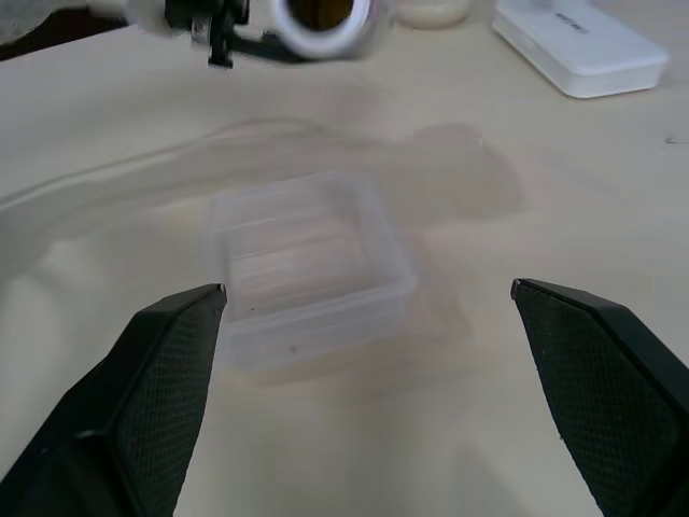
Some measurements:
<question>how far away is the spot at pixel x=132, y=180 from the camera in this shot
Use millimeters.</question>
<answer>335</answer>
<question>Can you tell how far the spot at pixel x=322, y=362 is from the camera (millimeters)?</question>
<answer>203</answer>
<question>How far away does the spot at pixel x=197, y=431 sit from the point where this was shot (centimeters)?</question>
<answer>8.0</answer>
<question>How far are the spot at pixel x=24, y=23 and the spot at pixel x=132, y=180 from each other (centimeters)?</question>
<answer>12.0</answer>
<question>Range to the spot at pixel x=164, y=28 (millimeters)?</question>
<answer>238</answer>
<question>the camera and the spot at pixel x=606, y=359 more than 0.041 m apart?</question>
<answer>Yes.</answer>
